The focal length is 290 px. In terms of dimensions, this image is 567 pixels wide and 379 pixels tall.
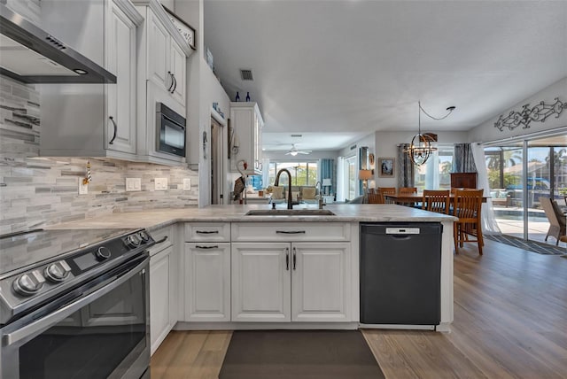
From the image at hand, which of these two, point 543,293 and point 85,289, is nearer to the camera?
point 85,289

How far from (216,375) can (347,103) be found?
524 centimetres

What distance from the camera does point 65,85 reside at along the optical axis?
161 cm

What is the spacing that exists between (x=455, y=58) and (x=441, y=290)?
3.73m

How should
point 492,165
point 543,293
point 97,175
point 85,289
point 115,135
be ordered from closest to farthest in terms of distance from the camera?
point 85,289 < point 115,135 < point 97,175 < point 543,293 < point 492,165

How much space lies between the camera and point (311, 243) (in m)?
2.11

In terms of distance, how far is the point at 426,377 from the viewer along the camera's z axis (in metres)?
1.69

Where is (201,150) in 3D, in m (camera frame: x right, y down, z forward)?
(-0.76, -0.37, 2.69)

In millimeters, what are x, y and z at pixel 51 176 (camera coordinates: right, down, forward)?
(-1350, -75, 1682)

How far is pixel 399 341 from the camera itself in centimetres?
205

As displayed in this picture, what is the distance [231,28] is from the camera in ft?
11.8

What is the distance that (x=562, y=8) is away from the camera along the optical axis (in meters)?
3.43

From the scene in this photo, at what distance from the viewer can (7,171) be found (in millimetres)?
1422

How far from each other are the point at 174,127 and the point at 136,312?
1423mm

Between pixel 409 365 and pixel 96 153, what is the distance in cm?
227

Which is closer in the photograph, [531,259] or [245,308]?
[245,308]

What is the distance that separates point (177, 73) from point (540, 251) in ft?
19.4

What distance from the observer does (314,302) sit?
2.12 meters

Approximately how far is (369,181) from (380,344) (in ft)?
20.6

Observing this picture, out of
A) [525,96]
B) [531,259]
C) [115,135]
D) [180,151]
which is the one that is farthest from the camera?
[525,96]

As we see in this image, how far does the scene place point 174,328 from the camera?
2191mm

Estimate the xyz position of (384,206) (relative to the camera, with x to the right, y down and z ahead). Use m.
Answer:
(1.03, 0.18, 2.92)

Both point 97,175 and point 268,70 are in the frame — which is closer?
point 97,175
